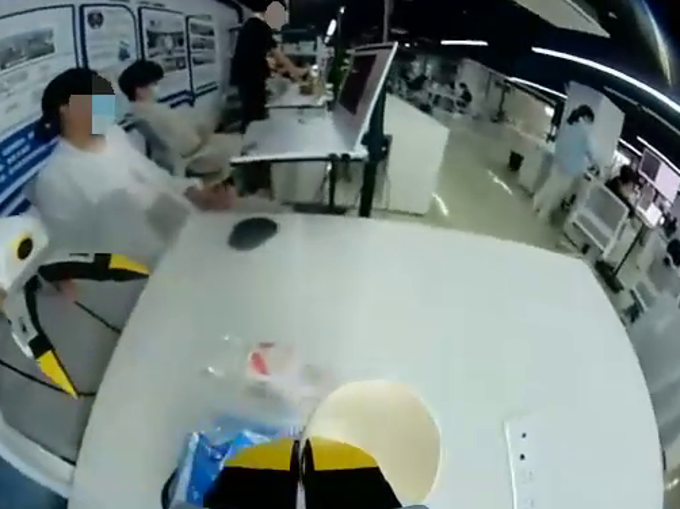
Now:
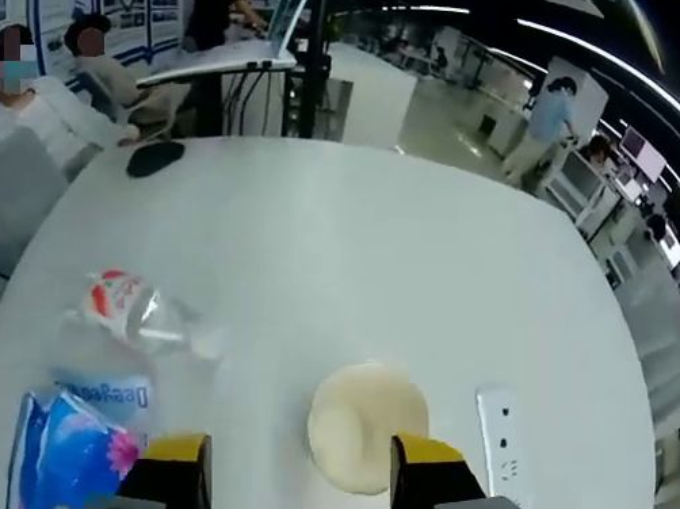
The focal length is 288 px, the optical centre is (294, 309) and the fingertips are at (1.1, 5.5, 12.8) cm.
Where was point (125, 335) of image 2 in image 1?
[280, 387]
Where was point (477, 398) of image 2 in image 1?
[505, 426]
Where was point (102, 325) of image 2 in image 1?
[261, 381]
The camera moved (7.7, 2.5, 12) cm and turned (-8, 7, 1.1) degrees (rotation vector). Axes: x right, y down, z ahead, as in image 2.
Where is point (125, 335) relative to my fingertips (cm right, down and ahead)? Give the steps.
Same point in image 1: (280, 387)
Lens distortion: too large to triangulate
Estimated depth ≈ 18.4 cm
Right of the camera ≈ -12.4 cm
Down from the camera ≈ 1.9 cm
Offset = (right, down, depth) − fingertips = (-12.4, 1.9, 18.4) − (1.1, 5.5, 12.8) = (-13.5, -3.6, 5.6) cm
Between the fingers? no
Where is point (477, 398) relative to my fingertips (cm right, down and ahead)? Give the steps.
Same point in image 1: (505, 426)
Lens distortion: too large to triangulate
Estimated depth ≈ 22.3 cm
Right of the camera ≈ 17.3 cm
Down from the camera ≈ 8.5 cm
Offset = (right, down, depth) − fingertips = (17.3, 8.5, 22.3) − (1.1, 5.5, 12.8) = (16.2, 3.0, 9.5) cm
Between the fingers? no
